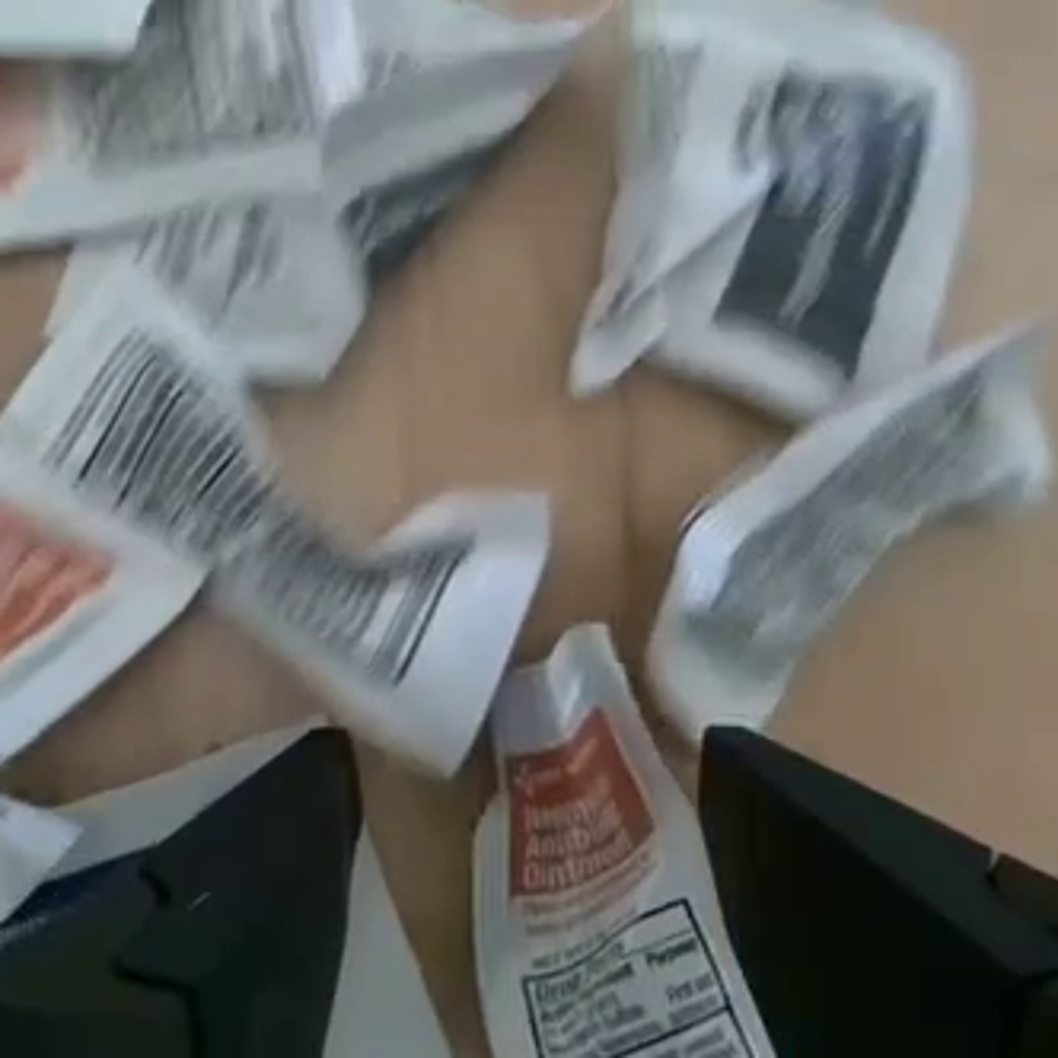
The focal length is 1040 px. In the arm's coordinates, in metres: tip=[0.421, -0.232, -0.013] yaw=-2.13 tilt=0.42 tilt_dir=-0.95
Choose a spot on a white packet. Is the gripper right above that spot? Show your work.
White packet: pixel (578, 1040)
Where the gripper would land: (514, 762)
Offset right in the image ~ 0.005 m
Offset up in the image ~ -0.026 m
Image right, in the arm's axes = (cos(yaw), sin(yaw)) = (cos(-2.13), sin(-2.13)) = (-0.531, -0.848)
Image up, in the arm's axes = (-sin(yaw), cos(yaw)) = (0.848, -0.531)
Move = offset right * image right + offset up * image up = 0.005 * (-0.531, -0.848) + (-0.026) * (0.848, -0.531) = (-0.025, 0.010) m
Target = tip + move = (0.421, -0.232) + (-0.025, 0.010) = (0.396, -0.222) m
Distance to move = sqrt((-0.025)**2 + 0.010**2) = 0.027 m
Lined up (within 0.02 m)? 0.027 >= 0.02, so no
